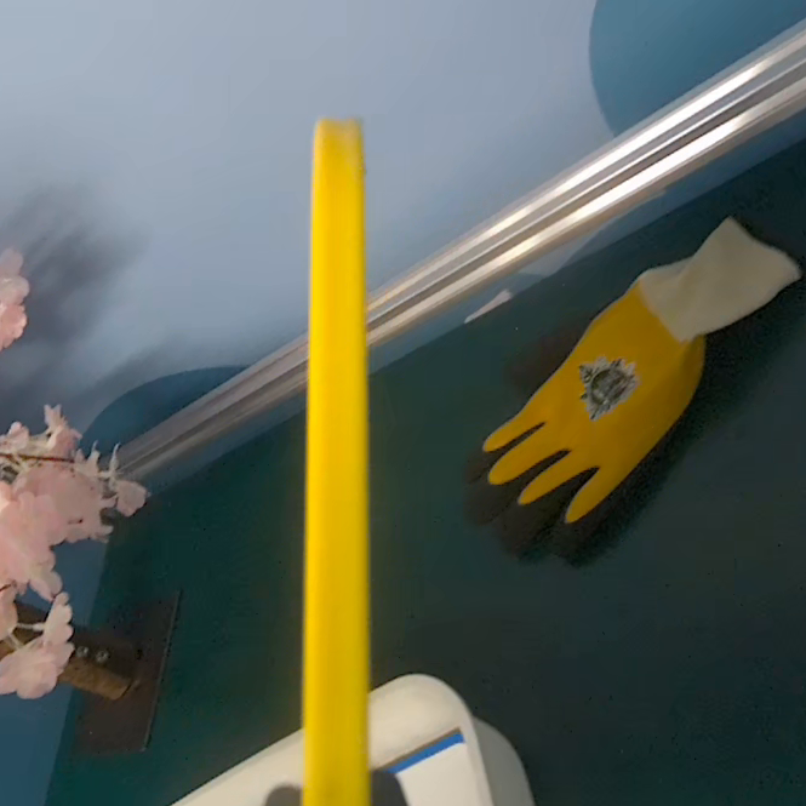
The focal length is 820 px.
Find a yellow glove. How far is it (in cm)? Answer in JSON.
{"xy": [618, 392], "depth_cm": 51.1}
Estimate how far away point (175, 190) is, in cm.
64.2
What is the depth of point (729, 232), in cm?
51.6
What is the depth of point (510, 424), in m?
0.56
